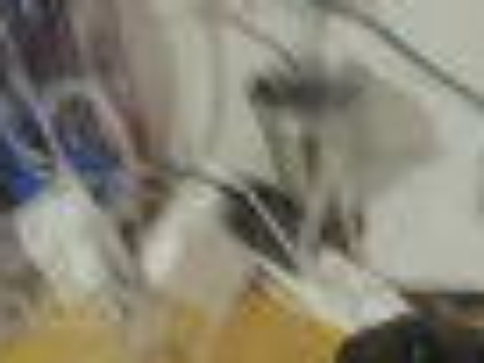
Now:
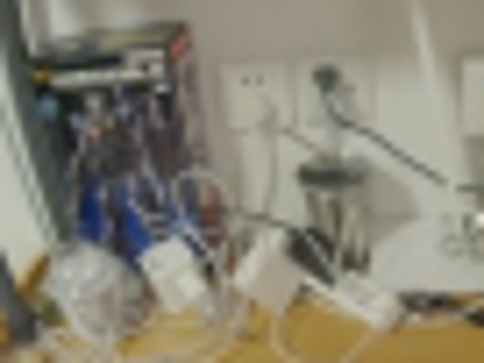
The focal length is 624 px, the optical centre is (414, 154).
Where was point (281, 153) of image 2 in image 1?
[228, 53]
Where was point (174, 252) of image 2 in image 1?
[65, 212]
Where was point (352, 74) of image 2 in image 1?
out of view
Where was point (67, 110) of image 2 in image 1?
out of view
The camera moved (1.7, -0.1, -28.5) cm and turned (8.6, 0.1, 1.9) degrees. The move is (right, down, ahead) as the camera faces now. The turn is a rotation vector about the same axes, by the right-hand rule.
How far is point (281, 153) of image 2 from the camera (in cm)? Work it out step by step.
Match in image 1: (228, 53)
Lens distortion: too large to triangulate
Estimated depth ~ 77.4 cm
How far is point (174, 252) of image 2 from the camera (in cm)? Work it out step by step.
Match in image 1: (65, 212)
Lens distortion: too large to triangulate
Estimated depth ~ 70.0 cm
